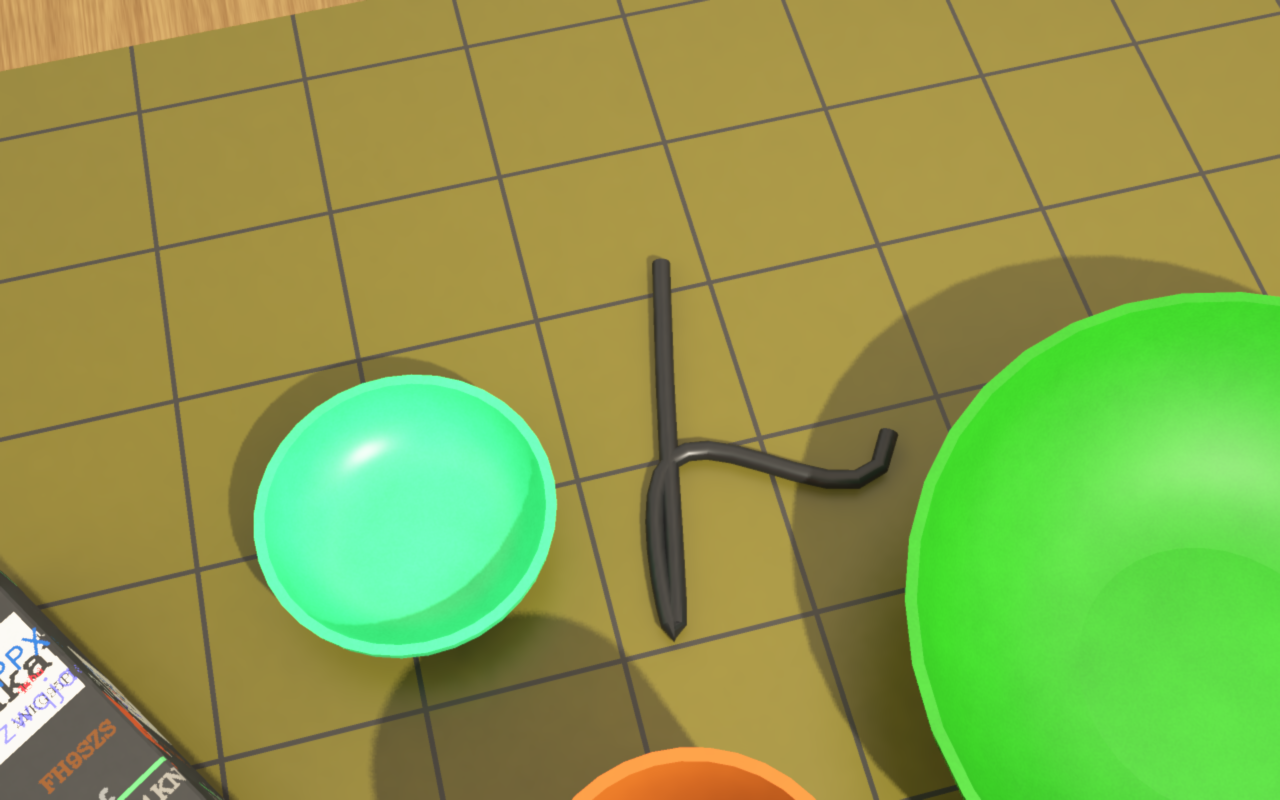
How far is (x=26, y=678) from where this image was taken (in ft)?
1.14

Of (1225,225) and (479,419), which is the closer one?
(479,419)

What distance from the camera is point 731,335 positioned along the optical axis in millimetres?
467

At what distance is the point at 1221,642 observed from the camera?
1.369 ft

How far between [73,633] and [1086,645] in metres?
0.29

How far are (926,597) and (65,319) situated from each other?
286 millimetres

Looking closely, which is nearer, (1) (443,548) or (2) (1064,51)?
(1) (443,548)

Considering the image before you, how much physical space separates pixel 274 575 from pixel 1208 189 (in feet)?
1.08

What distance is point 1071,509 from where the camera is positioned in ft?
1.41

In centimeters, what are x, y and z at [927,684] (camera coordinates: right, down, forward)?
(7.1, 7.0, 36.0)

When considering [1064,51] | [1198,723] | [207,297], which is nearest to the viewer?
[1198,723]

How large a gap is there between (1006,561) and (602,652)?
119mm

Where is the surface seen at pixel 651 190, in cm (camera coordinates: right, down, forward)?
(0.4, -7.1, 49.2)

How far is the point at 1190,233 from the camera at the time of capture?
484 millimetres

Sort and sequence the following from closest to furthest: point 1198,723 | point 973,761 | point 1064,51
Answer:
point 973,761 → point 1198,723 → point 1064,51

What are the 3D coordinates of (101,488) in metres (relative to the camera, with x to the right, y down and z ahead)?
(-0.164, 0.027, 0.444)

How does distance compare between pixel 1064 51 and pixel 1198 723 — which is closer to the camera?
pixel 1198 723

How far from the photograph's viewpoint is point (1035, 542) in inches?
16.68

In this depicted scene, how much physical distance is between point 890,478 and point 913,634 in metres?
0.09

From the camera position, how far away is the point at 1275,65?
0.52 metres

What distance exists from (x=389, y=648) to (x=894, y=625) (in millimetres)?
145

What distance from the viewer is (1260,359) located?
42.2 cm

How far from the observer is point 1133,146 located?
500mm
